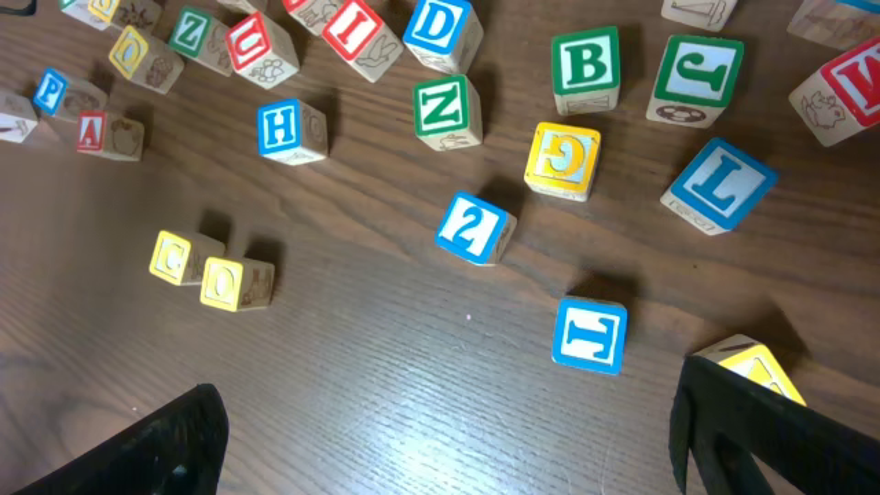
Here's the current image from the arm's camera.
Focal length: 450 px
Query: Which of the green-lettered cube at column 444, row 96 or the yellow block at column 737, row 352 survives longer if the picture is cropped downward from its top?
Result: The yellow block.
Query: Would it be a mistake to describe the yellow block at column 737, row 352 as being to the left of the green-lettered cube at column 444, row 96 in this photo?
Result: Yes.
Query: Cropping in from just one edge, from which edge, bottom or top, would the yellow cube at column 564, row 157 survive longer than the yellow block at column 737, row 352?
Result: Bottom.
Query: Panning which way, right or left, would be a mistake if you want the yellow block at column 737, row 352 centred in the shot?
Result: Left.
